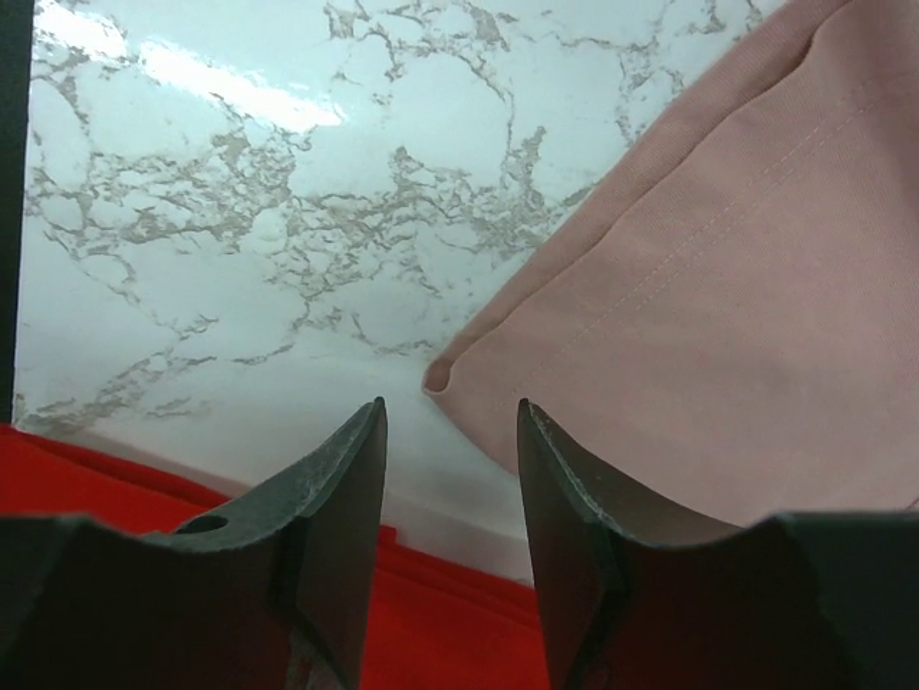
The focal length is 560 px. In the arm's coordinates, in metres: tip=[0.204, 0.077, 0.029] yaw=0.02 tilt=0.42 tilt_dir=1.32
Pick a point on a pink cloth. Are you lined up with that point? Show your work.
Pink cloth: pixel (712, 324)
Going straight down, the gripper lands at: (442, 386)
Error right in the picture ~ 0.080 m
Error up in the picture ~ 0.016 m
Picture right, in the arm's axes = (cos(yaw), sin(yaw)) = (cos(0.02), sin(0.02)) = (1.000, 0.020)
Picture up, in the arm's axes = (-sin(yaw), cos(yaw)) = (-0.020, 1.000)
Move = error right * picture right + error up * picture up = 0.080 * (1.000, 0.020) + 0.016 * (-0.020, 1.000) = (0.080, 0.018) m
Goal = tip + move = (0.204, 0.077) + (0.080, 0.018) = (0.284, 0.095) m
Length of the move = sqrt(0.080**2 + 0.018**2) = 0.082 m
Lined up (within 0.02 m)? 0.082 >= 0.02, so no
